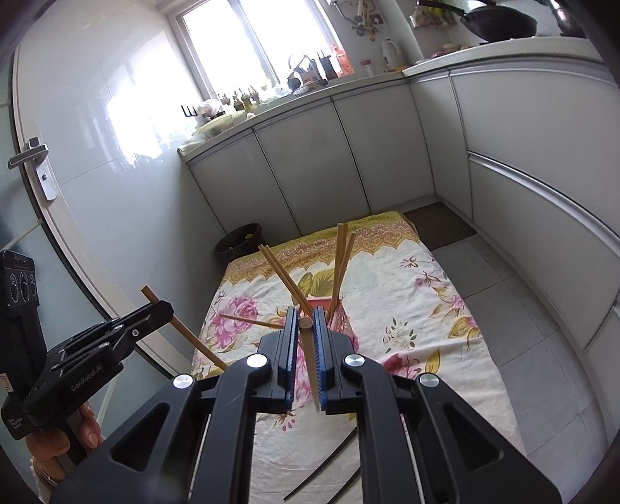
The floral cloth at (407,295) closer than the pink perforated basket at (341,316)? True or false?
false
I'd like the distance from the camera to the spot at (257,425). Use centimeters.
approx. 32.8 cm
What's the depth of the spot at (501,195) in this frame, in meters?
approx. 0.586 m
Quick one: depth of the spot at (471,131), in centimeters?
approx. 60.8 cm
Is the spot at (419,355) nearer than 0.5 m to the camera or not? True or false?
true
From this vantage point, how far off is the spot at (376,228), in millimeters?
approx. 675 mm
